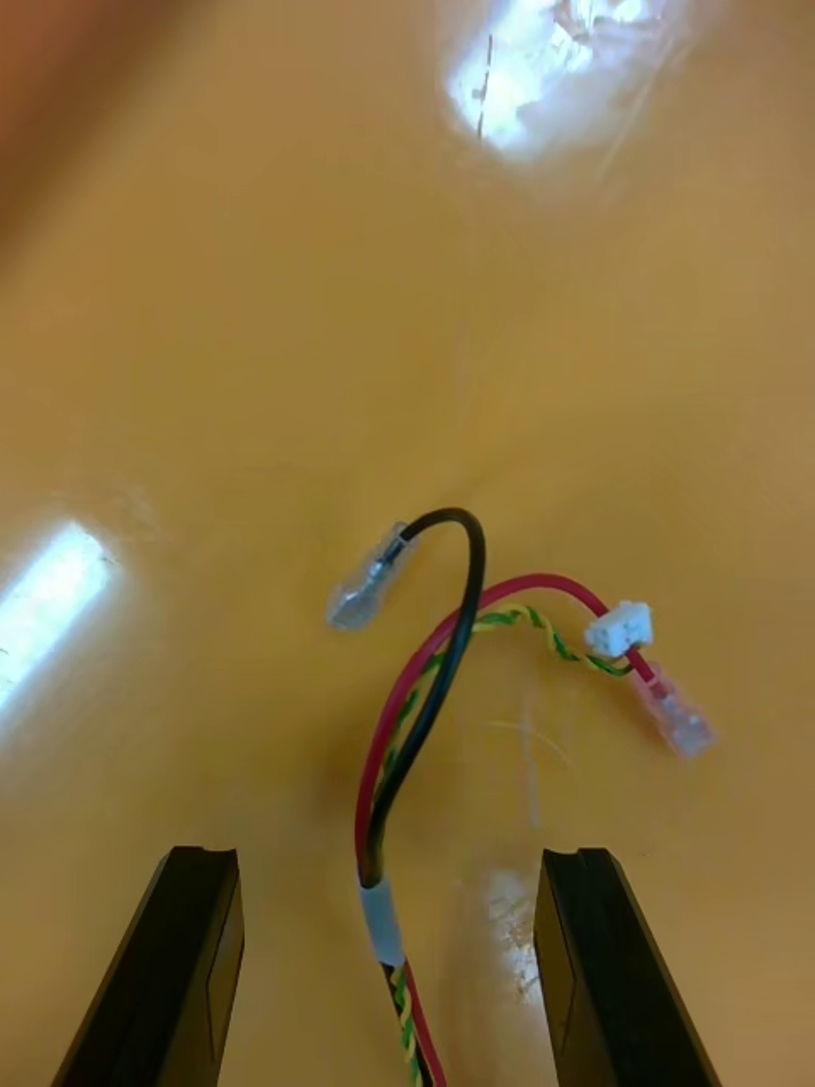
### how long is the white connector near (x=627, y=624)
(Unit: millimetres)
11 mm

